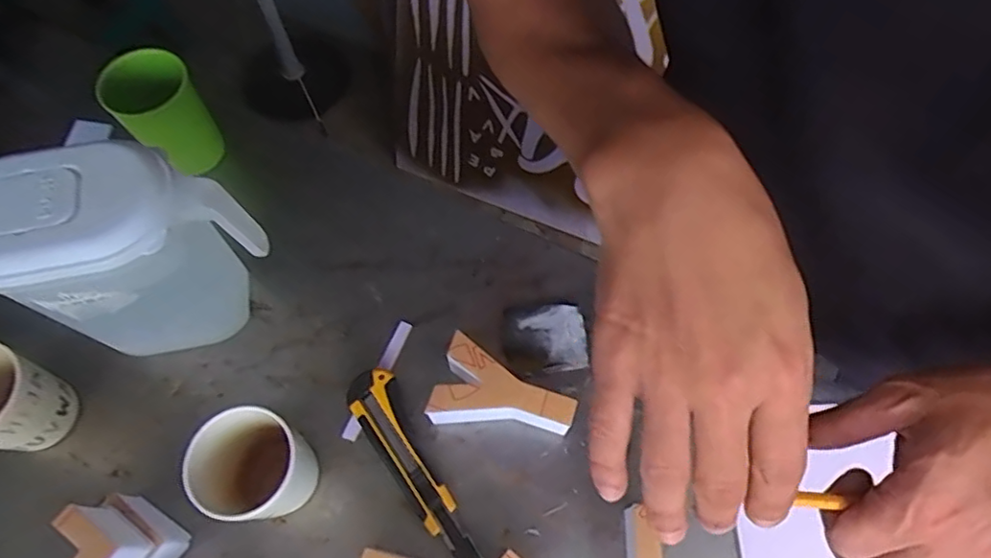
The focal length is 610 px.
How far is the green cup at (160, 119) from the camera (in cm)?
56.4
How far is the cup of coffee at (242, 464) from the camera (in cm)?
44.8
